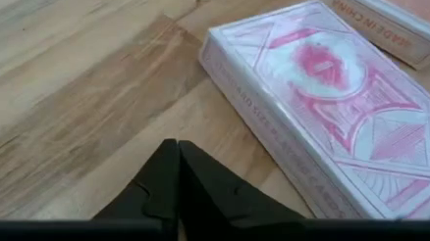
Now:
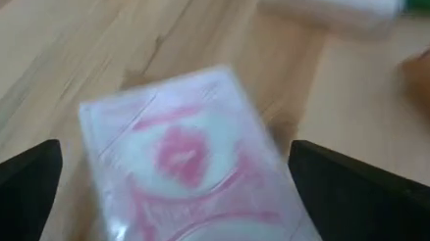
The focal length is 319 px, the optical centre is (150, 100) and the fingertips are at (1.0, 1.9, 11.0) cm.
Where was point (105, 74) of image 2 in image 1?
[139, 10]
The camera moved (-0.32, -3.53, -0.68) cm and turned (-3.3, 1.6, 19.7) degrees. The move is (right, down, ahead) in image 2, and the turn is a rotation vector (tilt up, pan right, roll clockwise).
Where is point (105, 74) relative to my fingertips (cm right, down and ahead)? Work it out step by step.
In image 1: (139, 10)
Lens distortion: small
Corrected for the turn = (139, 10) rotated by (3.3, -1.6, -19.7) degrees = (96, 1)
Disparity in y = 1 - 74 = -73 px
Pixels from centre = 1 - 100 = -99 px
Depth = (focal length * move down - pixels from centre * move ahead) / disparity = (319 * (-3.53) - (-99) * (-0.68)) / (-73) = (-1126.07 - 67.32) / (-73) = -1193.39 / (-73) = 16.3 cm
Right of the camera = (x - centre x) * depth / focal length = (105 - 150) * 16.3 / 319 = -2.3 cm
Down from the camera = (y - centre y) * depth / focal length = (74 - 100) * 16.3 / 319 = -1.3 cm
Offset = (right, down, depth) - fingertips = (-2.3, -1.3, 16.3) - (1.0, 1.9, 11.0) = (-3.3, -3.2, 5.3) cm
Would closing now pinch that exact spot? no
